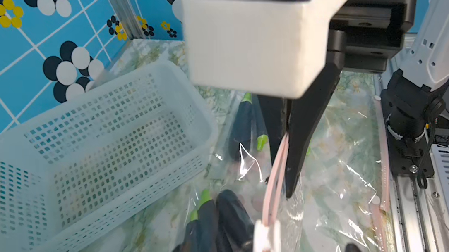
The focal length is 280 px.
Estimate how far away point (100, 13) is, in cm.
79.9
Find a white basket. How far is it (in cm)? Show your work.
Location: (83, 165)
Opposite edges: (57, 107), (115, 226)
Size in pixels = sqrt((115 - 57)^2 + (226 - 107)^2) = 132 px
Actual size ≈ 25.2 cm
Distance from the camera = focal length * actual size / size in pixels = 280 * 25.2 / 132 = 53.5 cm
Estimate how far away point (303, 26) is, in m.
0.060
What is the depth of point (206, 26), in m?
0.065
